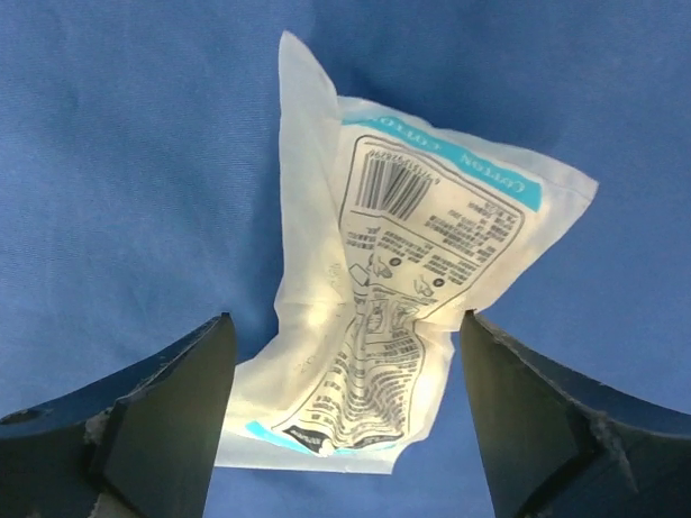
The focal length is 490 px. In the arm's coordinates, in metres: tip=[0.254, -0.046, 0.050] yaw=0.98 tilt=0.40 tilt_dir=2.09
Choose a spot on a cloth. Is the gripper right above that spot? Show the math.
Cloth: pixel (78, 115)
Going straight down, the gripper lands at: (346, 326)
Error right in the image ≈ -0.073 m
Error up in the image ≈ 0.058 m
Image right, in the arm's axes = (cos(yaw), sin(yaw)) = (cos(0.98), sin(0.98)) = (0.557, 0.830)
Image up, in the arm's axes = (-sin(yaw), cos(yaw)) = (-0.830, 0.557)
Move = error right × image right + error up × image up = -0.073 × (0.557, 0.830) + 0.058 × (-0.830, 0.557) = (-0.089, -0.028) m
Target = tip + move = (0.254, -0.046) + (-0.089, -0.028) = (0.165, -0.074) m
Length of the move = √((-0.089)² + (-0.028)²) = 0.093 m
Lined up (within 0.02 m)? 0.093 ≥ 0.02, so no
